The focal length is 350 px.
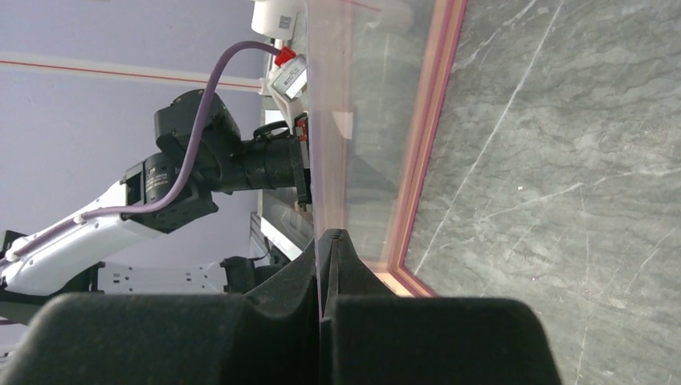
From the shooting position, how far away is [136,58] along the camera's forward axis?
0.74 m

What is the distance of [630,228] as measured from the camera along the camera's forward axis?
0.22 m

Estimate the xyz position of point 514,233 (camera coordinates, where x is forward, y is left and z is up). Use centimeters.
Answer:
(28.9, -14.0, -3.5)

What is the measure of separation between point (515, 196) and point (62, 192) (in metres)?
0.86

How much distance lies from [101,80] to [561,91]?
0.82 m

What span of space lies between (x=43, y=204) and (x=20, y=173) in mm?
73

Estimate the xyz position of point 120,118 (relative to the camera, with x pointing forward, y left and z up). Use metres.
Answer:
(0.749, 0.490, 0.158)

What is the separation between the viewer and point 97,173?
75.3cm

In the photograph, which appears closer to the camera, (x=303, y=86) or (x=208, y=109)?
(x=208, y=109)

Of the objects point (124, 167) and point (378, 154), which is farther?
point (124, 167)

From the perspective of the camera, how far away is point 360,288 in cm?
8.2

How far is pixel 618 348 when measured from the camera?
0.742 ft

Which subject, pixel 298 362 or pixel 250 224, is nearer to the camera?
pixel 298 362

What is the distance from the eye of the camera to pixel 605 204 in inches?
9.10

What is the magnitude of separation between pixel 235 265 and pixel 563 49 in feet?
1.93

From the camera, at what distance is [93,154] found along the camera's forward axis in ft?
2.43

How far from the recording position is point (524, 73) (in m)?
0.28
